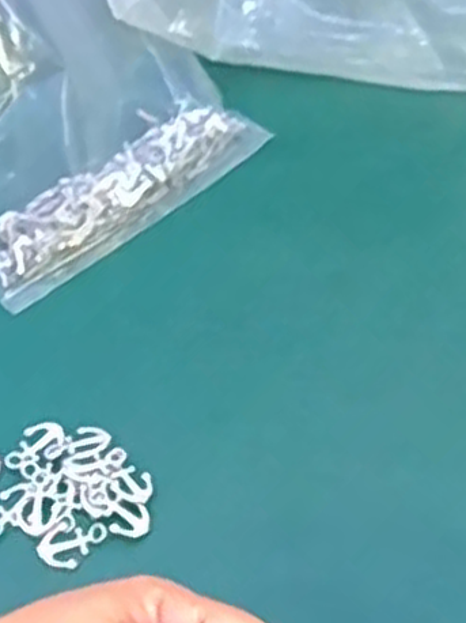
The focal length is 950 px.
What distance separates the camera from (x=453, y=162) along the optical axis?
1.468ft

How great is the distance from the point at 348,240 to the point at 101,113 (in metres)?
0.123

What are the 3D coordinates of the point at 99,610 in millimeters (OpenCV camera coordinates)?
(-36, 80, 253)

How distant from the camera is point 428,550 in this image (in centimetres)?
34.1

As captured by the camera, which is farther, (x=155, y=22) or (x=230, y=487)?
(x=155, y=22)

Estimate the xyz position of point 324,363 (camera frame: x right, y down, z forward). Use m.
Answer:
(0.037, 0.021, 0.383)

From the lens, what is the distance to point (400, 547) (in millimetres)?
341

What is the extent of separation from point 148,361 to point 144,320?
0.020m

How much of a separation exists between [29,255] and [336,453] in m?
0.152

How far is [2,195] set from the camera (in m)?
0.403

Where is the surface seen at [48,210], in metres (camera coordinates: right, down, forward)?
(-0.080, -0.043, 0.406)

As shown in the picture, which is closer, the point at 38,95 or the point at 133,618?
the point at 133,618

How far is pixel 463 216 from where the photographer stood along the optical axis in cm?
43.1

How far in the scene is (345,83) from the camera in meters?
0.469

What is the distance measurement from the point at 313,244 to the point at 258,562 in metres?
0.145

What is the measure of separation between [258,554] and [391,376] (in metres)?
0.093

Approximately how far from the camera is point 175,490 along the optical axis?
0.349 m

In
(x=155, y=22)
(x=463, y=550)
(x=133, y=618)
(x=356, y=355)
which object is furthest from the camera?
(x=155, y=22)

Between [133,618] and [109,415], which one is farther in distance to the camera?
[109,415]

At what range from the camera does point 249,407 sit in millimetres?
368

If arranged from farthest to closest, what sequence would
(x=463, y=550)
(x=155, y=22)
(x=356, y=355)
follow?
(x=155, y=22)
(x=356, y=355)
(x=463, y=550)

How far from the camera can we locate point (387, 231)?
1.394 ft

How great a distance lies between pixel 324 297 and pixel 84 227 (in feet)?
0.349
